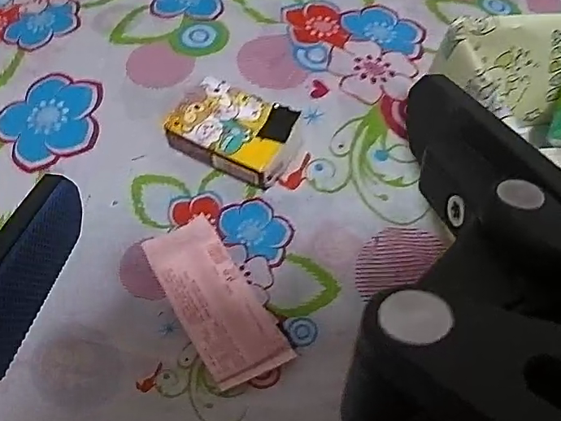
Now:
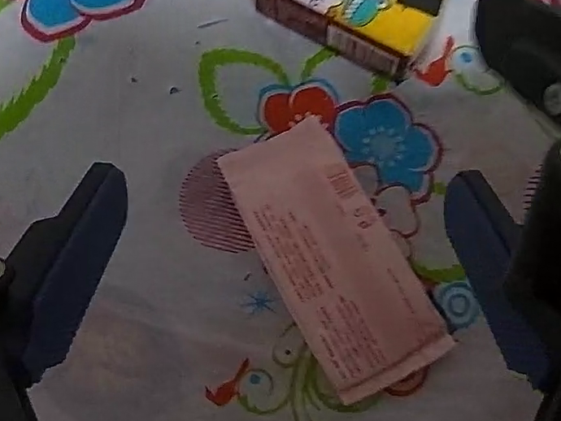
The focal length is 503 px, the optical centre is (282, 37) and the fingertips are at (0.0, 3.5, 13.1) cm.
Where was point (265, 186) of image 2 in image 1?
[170, 258]
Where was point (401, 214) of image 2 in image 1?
[261, 274]
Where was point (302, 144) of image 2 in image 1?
[193, 232]
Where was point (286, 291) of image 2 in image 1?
[183, 320]
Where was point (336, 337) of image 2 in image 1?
[213, 347]
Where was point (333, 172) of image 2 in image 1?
[212, 249]
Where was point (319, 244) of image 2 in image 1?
[202, 291]
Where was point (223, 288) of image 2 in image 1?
[146, 321]
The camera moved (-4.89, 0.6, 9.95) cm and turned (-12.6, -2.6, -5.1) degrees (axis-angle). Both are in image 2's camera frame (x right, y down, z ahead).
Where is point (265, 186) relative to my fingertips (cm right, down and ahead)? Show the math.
Match in image 1: (170, 258)
Lens distortion: too large to triangulate
Depth by eye ≈ 15.8 cm
Right of the camera = (x − centre x) × depth / focal length = (265 − 282) × 15.8 / 503 = -0.5 cm
Down from the camera = (y − centre y) × depth / focal length = (186 − 37) × 15.8 / 503 = 4.7 cm
Offset = (right, down, depth) − fingertips = (-0.5, 4.7, 15.8) − (0.0, 3.5, 13.1) = (-0.5, 1.2, 2.7) cm
Between the fingers? no
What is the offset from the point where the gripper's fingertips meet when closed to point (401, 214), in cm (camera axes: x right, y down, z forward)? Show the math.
Match in image 1: (261, 274)
Lens distortion: too large to triangulate
Depth by eye ≈ 16.2 cm
Right of the camera ≈ 4.1 cm
Down from the camera ≈ 6.1 cm
Offset = (right, down, depth) − fingertips = (4.1, 6.1, 16.2) − (0.0, 3.5, 13.1) = (4.1, 2.6, 3.1) cm
Between the fingers? no
